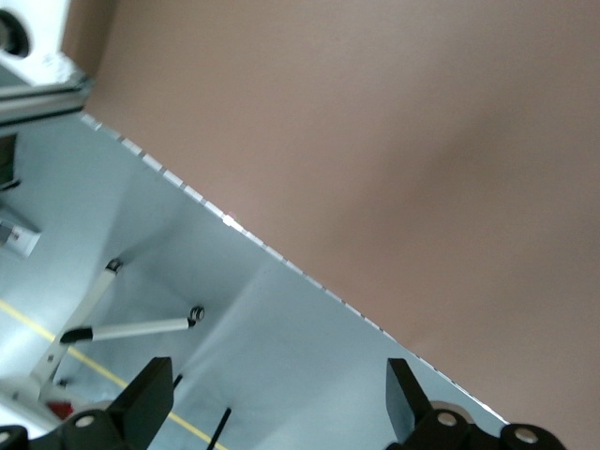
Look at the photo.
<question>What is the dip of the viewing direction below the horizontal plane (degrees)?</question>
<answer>Approx. 60 deg</answer>
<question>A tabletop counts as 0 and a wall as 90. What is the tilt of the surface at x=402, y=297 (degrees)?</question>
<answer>Approx. 0 deg</answer>
